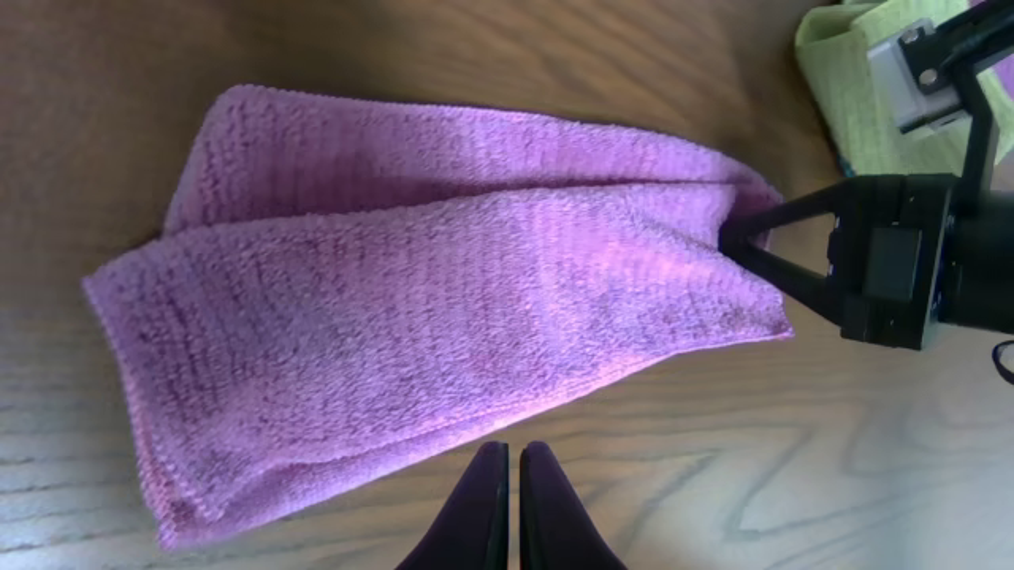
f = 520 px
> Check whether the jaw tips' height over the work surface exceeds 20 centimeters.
no
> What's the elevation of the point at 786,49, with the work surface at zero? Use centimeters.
0.0 centimeters
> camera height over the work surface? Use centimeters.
17.5 centimeters
